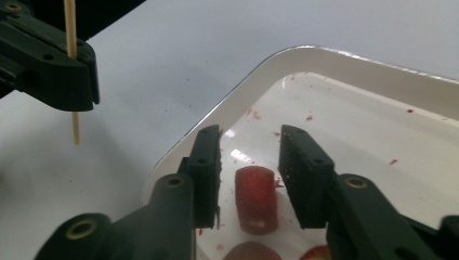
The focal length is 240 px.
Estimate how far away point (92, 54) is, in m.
0.087
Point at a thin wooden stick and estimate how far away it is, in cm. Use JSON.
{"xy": [71, 35], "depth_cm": 8.3}
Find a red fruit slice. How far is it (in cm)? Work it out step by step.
Position in the image: (256, 187)
Endpoints: (236, 202), (276, 198)
Span in the image = √((276 - 236)² + (202 - 198)²) = 40 px
Physical span ≈ 1.9 cm
Distance from the camera = focal length × physical span / span in the image = 240 × 1.9 / 40 = 11.4 cm
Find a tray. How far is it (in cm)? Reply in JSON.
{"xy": [375, 109], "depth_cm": 13.2}
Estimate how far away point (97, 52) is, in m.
0.326
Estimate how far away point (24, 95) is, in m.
0.326
